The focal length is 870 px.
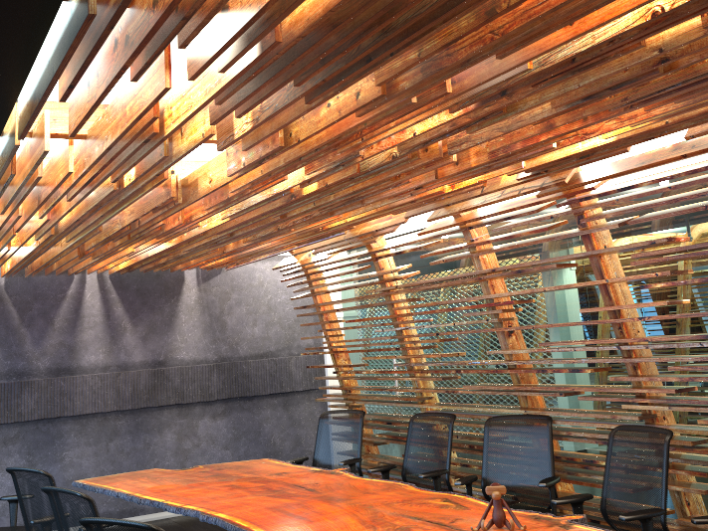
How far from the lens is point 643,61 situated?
3.43m

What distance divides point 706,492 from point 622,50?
3598 millimetres

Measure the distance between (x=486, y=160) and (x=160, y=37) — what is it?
2.98m

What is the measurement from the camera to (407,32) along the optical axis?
9.50ft

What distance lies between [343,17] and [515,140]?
7.57 feet

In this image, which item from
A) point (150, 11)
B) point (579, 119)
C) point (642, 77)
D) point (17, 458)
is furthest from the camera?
point (17, 458)

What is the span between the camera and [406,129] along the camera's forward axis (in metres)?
4.52

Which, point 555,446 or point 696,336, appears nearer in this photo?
point 696,336

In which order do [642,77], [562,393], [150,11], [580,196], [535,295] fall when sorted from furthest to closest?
[535,295] > [562,393] > [580,196] > [642,77] > [150,11]

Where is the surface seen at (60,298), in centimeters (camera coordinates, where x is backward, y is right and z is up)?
(-1059, -350, -38)

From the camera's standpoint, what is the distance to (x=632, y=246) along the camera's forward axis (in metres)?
5.66

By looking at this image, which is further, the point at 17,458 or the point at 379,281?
the point at 17,458

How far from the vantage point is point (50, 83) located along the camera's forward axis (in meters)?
3.14

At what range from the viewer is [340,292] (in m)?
12.2

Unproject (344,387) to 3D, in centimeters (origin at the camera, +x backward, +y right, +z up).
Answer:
(-1004, -11, -134)

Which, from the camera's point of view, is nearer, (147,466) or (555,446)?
(555,446)

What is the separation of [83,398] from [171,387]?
1060 millimetres

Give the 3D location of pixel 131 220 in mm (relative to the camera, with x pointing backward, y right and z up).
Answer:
(-6637, -1681, 346)

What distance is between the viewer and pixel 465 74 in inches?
145

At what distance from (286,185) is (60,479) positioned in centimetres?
622

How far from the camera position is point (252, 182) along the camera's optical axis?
5.43m

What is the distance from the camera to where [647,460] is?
5584mm

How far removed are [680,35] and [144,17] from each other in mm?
1992
